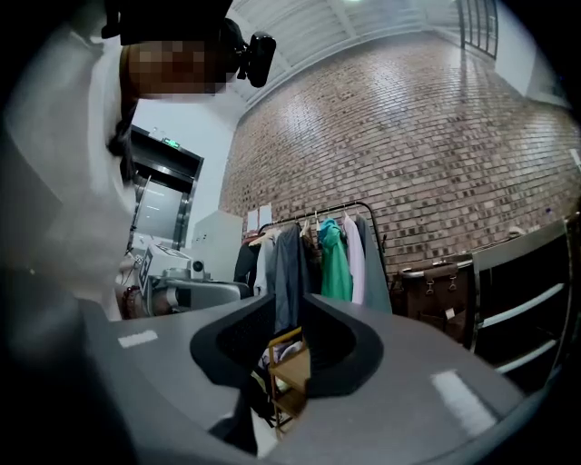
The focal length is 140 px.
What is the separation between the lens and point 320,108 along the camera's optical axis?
4.892ft

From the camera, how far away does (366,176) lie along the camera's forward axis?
41.12 inches

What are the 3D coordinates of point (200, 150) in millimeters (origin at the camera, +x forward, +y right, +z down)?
(2333, -1886, -1674)

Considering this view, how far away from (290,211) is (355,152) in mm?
884

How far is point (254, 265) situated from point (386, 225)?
40.98 inches

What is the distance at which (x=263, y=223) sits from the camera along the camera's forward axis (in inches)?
65.39

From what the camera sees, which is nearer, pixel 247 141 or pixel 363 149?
pixel 363 149

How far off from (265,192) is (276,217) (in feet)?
1.408

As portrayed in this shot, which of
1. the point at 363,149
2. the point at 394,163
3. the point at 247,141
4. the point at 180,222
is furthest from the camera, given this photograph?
the point at 247,141

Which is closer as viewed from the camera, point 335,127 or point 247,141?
point 335,127

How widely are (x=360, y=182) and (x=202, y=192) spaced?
262.2 centimetres

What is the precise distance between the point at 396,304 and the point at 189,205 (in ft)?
9.918

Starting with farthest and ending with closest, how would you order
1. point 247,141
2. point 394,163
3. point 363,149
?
1. point 247,141
2. point 363,149
3. point 394,163

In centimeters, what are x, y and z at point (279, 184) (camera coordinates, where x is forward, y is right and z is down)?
(163.6, -13.8, -55.9)

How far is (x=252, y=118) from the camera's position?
2.657 m

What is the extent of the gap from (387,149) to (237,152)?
108.67 inches

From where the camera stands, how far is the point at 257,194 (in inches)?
73.01

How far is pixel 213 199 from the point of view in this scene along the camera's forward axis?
8.233 feet

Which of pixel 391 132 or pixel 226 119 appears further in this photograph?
pixel 226 119

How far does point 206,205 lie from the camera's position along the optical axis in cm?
237.8

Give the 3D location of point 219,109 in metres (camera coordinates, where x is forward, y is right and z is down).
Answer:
(2.815, -1.969, -3.348)

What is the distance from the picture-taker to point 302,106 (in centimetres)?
171.3

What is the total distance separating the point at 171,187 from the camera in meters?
1.956
